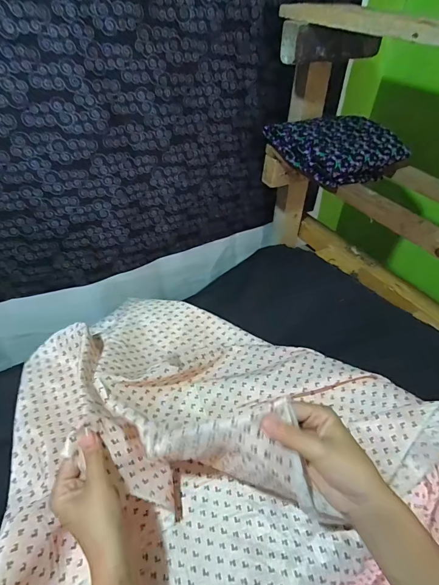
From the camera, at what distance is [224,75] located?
2.087ft

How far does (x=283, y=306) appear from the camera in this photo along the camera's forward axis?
939 millimetres

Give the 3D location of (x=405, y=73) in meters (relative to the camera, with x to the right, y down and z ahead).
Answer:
(0.418, -0.490, 0.790)

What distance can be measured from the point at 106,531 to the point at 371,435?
33.4cm

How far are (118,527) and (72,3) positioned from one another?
62.1cm

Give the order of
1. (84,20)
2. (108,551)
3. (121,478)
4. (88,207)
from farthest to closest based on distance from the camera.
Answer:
(88,207) > (84,20) > (121,478) > (108,551)

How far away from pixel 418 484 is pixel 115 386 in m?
0.40

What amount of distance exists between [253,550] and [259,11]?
0.79 metres

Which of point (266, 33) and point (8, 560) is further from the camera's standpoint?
point (266, 33)

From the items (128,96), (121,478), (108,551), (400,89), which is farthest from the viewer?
(400,89)

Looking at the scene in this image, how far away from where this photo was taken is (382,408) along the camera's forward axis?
48.6 centimetres

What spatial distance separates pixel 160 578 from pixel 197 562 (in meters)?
0.04

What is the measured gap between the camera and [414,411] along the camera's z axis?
45.3 cm

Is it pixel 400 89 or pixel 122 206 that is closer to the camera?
pixel 122 206

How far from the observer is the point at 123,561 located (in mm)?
304

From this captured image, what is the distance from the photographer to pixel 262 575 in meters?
0.37

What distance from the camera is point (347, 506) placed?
306 millimetres

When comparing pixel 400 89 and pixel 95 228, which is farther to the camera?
pixel 400 89

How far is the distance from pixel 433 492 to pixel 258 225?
658 mm

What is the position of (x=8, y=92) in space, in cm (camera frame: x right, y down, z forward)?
(-29.4, -28.0, 49.2)

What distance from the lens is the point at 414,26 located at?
0.43 metres

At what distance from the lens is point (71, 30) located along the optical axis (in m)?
0.48

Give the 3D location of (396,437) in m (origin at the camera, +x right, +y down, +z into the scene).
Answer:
(0.226, 0.185, 0.450)
